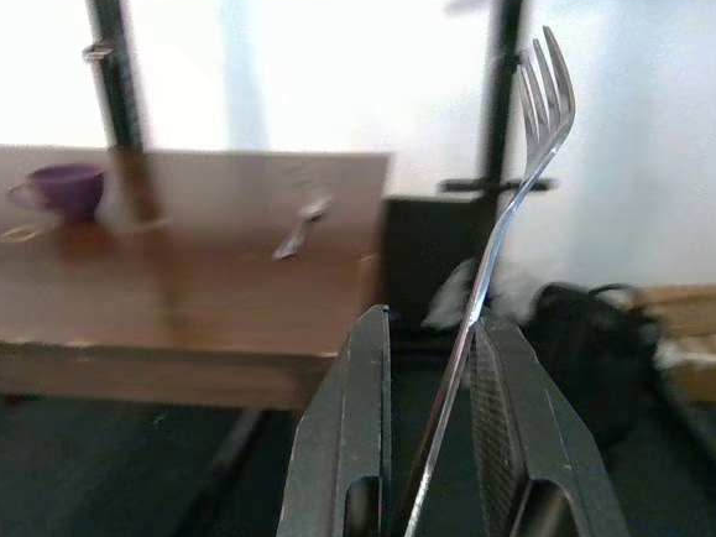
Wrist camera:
Measured from the camera, the surface at (181, 168) sits behind the surface at (351, 493) by 81.3 centimeters.
Of the surface at (309, 354) and the surface at (501, 348), the one farther from the camera is the surface at (309, 354).
The direct distance between the surface at (501, 348) and the surface at (365, 291) works out to 39.6 centimeters.
With the surface at (365, 291) set to zero depth, the surface at (508, 14) sits at 40.0 centimeters.
From the surface at (508, 14) to the surface at (351, 493) it is 99.1 centimeters.
The surface at (496, 72) appears at a camera distance of 94.4 centimeters.
As the crow flies, the surface at (309, 354) to the surface at (181, 168) is 60.0 centimeters.
